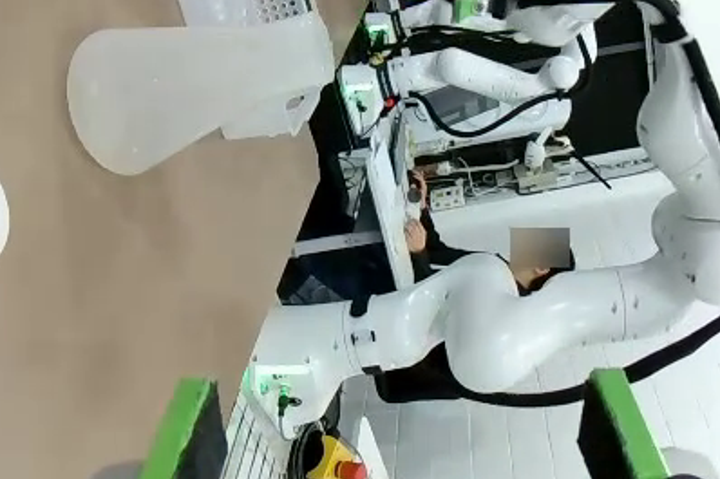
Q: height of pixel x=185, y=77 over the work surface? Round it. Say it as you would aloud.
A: Eight centimetres.
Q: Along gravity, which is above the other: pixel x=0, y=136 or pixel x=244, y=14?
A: Pixel x=244, y=14.
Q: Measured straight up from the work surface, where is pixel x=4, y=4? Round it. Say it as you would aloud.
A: Zero centimetres.
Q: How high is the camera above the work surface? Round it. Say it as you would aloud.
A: Twenty-five centimetres.
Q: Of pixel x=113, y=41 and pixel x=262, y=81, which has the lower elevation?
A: Pixel x=113, y=41.
